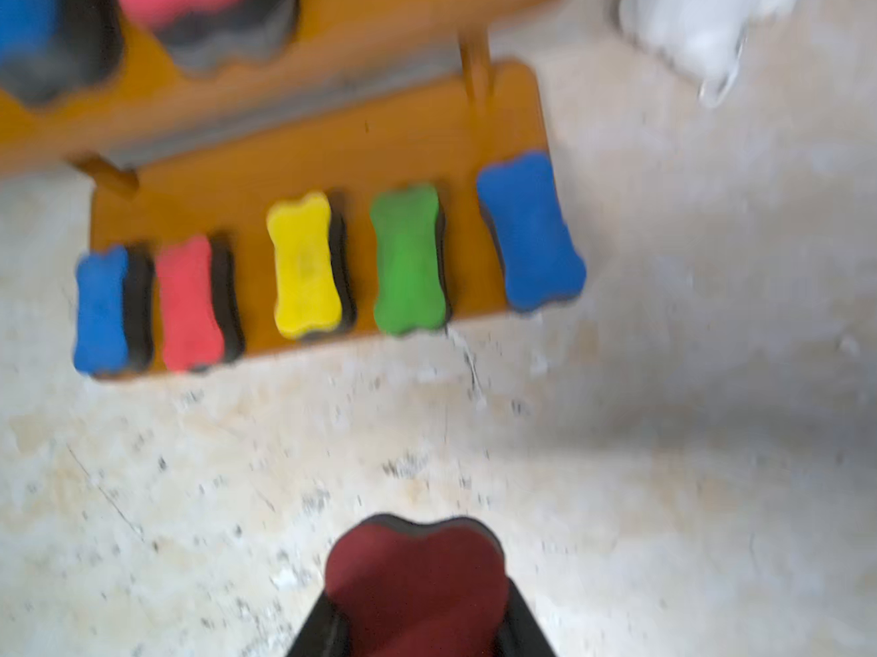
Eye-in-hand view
A gripper closing on the green eraser seen at (406, 214) needs an opening of about 3 cm.
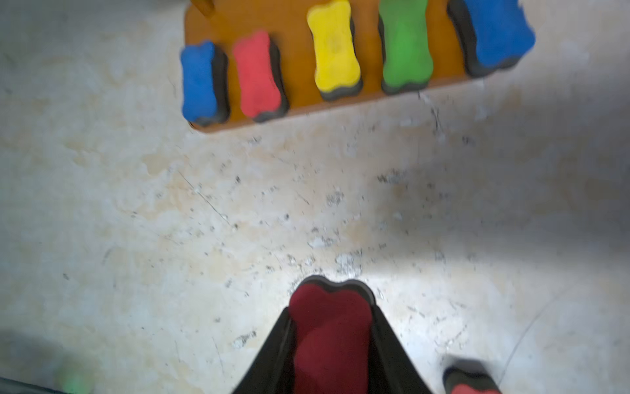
A gripper closing on the dark red eraser seen at (257, 54) needs an opening of about 4 cm.
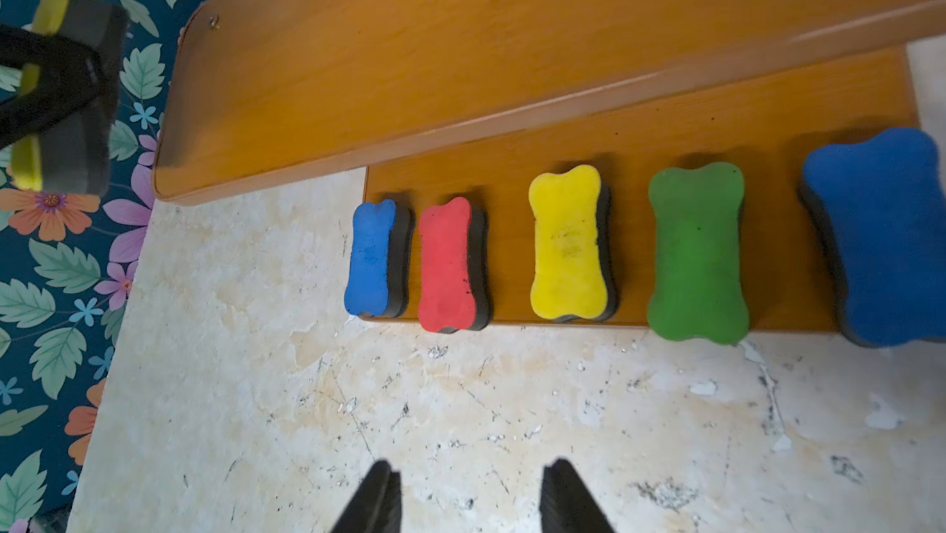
A gripper closing on the red eraser seen at (452, 226) needs an opening of about 4 cm.
